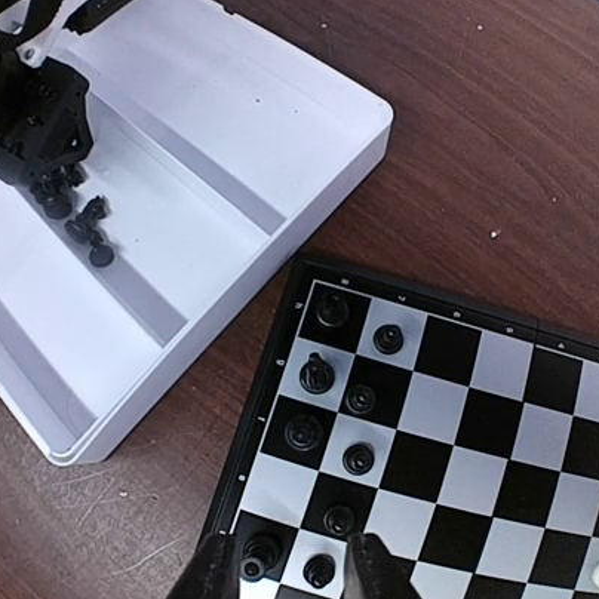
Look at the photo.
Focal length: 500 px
(1) Estimate the straight-line distance from the gripper tips to the white tray at (235, 141). (in mm) Roughly is fine.
Solution: ~271 mm
(2) Compute the distance along the gripper's forward axis from the finger tips to the board at (501, 430). (in mm) Roughly is fine.
Solution: ~128 mm
(3) how far is the board at (501, 430) off the gripper centerline, left or right? (in mm) Roughly is fine.
Solution: 112 mm right
